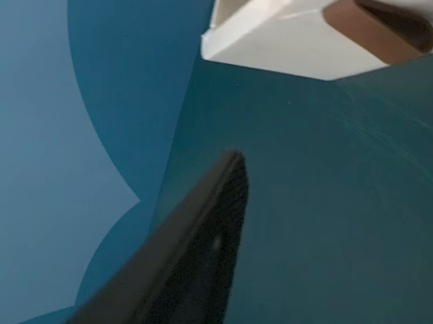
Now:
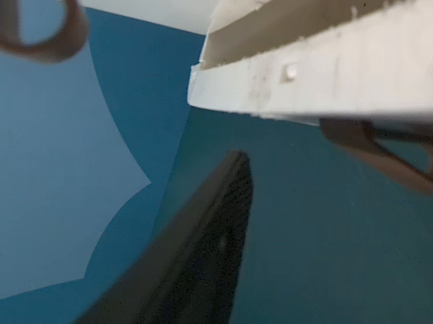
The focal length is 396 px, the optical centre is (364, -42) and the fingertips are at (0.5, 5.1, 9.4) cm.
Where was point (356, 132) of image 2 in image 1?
[347, 3]
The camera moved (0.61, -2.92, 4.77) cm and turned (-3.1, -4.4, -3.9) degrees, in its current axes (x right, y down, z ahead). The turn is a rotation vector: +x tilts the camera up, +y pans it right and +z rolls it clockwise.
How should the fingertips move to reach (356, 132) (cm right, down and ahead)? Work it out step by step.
Match in image 1: (347, 3)
Lens distortion: small
With the camera's turn undone = (347, 3) rotated by (3.1, 4.4, 3.9) degrees = (375, -19)
Disparity in y = -19 - 132 = -151 px
Pixels from centre = -19 - (-42) = 23 px
Depth = (focal length * move down - pixels from centre * move ahead) / disparity = (396 * (-2.92) - 23 * 4.77) / (-151) = (-1156.32 - 109.71) / (-151) = -1266.03 / (-151) = 8.4 cm
Right of the camera ~ -0.2 cm
Down from the camera ~ 3.5 cm
From the fingertips = (right, down, depth) - fingertips = (-0.2, 3.5, 8.4) - (0.5, 5.1, 9.4) = (-0.7, -1.6, -1.0) cm
Would closing now pinch that exact spot? no
